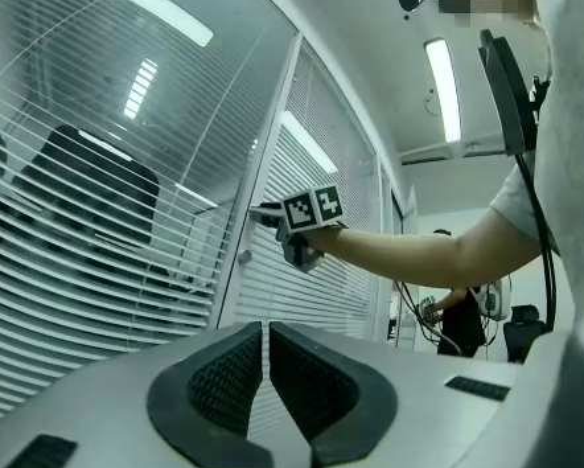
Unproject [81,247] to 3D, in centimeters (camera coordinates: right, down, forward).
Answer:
(-32.5, 2.5, 21.0)

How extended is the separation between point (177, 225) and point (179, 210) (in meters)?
0.030

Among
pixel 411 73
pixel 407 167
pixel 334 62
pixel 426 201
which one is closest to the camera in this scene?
pixel 334 62

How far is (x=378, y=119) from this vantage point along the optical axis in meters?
2.038

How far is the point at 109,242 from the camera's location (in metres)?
0.247

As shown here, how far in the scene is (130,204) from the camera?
0.910 feet

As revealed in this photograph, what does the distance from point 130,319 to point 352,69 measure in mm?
2279

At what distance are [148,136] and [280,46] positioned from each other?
79.5cm

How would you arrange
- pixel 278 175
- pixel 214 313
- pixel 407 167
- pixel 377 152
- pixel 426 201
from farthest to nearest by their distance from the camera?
pixel 407 167 → pixel 426 201 → pixel 377 152 → pixel 278 175 → pixel 214 313

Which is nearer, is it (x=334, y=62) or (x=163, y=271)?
(x=163, y=271)

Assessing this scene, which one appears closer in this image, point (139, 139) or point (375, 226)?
point (139, 139)

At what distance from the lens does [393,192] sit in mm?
2028

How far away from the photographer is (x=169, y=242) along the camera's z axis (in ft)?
1.100

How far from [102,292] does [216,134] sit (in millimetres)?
416

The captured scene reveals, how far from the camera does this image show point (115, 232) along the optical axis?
0.256 metres

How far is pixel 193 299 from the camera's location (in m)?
0.366

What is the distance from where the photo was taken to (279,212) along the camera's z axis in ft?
1.270

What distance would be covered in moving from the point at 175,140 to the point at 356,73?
6.948ft

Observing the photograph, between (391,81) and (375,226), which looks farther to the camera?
(391,81)

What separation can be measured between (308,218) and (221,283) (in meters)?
0.240

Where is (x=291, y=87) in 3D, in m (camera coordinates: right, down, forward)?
(0.013, -0.591, 0.701)

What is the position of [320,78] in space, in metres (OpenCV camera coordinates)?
(0.186, -0.877, 0.965)

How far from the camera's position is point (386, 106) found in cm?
235.0
